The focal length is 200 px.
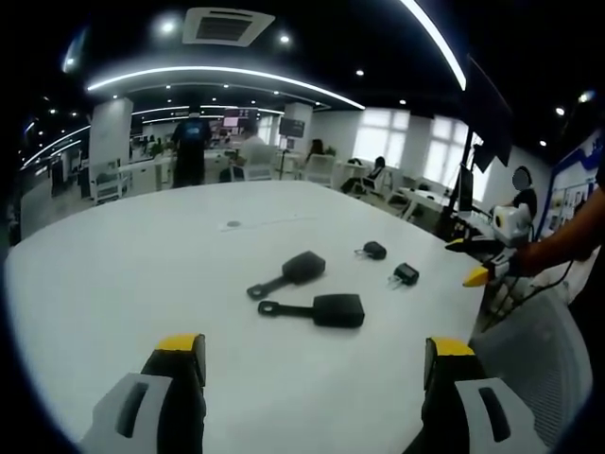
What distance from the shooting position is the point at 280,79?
144.70 inches

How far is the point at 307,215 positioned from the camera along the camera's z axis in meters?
0.70

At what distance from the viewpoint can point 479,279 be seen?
245 mm

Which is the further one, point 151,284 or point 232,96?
point 232,96

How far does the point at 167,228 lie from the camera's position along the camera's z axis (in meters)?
0.46

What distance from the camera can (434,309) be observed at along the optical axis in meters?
0.33

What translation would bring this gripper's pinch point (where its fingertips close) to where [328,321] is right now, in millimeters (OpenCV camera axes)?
(21, 53, 155)

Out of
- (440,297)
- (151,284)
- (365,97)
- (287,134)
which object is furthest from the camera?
(365,97)

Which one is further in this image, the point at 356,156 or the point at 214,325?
the point at 356,156

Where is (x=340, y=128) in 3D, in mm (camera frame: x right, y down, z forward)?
(939, -3663, 5596)

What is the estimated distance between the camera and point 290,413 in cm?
15.3

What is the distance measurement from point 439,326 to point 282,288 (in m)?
0.30

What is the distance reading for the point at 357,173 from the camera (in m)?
4.20

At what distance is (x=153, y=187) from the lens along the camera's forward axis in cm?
206.2

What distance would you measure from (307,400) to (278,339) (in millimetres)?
95

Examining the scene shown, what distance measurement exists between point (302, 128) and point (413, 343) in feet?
13.46

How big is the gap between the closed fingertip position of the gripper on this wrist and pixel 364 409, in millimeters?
149

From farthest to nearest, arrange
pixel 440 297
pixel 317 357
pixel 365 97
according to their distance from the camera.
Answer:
pixel 365 97 → pixel 440 297 → pixel 317 357

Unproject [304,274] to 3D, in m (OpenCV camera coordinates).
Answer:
(-0.012, 0.057, 0.357)

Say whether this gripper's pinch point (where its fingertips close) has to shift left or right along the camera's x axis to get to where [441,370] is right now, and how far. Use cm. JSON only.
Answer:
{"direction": "right", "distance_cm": 5.4}

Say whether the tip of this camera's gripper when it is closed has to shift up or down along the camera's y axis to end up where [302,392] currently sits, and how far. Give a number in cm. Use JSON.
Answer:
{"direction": "down", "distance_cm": 11.0}

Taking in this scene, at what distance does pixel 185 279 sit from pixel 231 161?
2747mm

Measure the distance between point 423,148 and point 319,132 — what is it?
3.64 meters

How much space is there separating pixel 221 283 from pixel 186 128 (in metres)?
2.61

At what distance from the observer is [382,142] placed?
4.78 meters

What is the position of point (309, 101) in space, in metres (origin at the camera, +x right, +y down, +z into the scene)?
(-0.057, -4.499, 5.230)
